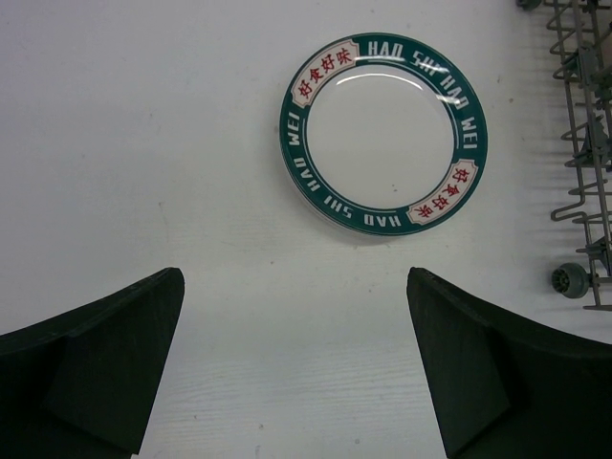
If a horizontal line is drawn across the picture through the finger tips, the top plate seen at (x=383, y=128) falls above it.
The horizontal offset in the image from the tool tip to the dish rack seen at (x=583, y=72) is 26.3 cm to the right.
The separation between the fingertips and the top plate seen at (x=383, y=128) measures 27.5 cm.
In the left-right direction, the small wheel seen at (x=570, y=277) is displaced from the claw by 26.1 cm to the right.
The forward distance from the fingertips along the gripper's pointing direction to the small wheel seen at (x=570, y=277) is 11.3 cm.
